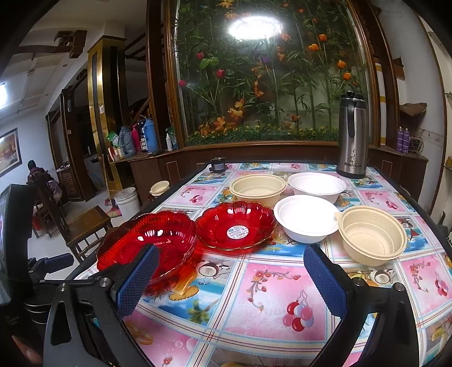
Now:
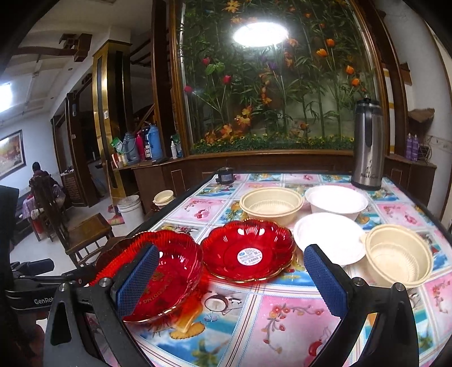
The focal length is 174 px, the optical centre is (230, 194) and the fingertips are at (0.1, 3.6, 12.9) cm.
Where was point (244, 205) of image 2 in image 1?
[233, 189]
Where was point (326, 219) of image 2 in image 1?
[304, 200]
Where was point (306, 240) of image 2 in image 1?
[286, 218]
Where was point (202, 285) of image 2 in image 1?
[197, 256]
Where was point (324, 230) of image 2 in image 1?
[303, 210]
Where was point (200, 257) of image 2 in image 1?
[195, 234]
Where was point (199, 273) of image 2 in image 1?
[194, 246]
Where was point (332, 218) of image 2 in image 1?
[310, 199]
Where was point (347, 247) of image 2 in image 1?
[321, 224]
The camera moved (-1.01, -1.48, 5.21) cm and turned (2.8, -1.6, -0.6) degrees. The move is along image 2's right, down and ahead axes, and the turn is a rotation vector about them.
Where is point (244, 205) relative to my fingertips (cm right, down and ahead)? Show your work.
In image 1: (233, 189)
Lens distortion: small
With the camera's turn undone = (233, 189) rotated by (-2.8, 1.6, 0.6) degrees = (238, 198)
Parallax in y = 198 − 205 = -7 px, too small to triangulate
Depth ≈ 39.6 cm
Right of the camera = (x − centre x) × depth / focal length = (244 − 230) × 39.6 / 174 = 3.2 cm
Down from the camera = (y − centre y) × depth / focal length = (205 − 194) × 39.6 / 174 = 2.5 cm
From the fingertips = (right, down, depth) − fingertips = (3.2, 2.5, 39.6) − (0.1, 3.6, 12.9) = (3.1, -1.1, 26.7) cm
If I closed now, would that point be between the fingertips? no
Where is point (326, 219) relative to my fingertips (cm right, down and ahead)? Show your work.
In image 1: (304, 200)
Lens distortion: too large to triangulate
Depth ≈ 28.2 cm
Right of the camera ≈ 17.5 cm
Down from the camera ≈ 4.6 cm
From the fingertips = (right, down, depth) − fingertips = (17.5, 4.6, 28.2) − (0.1, 3.6, 12.9) = (17.4, 1.0, 15.3) cm
If I closed now, would that point be between the fingertips? no
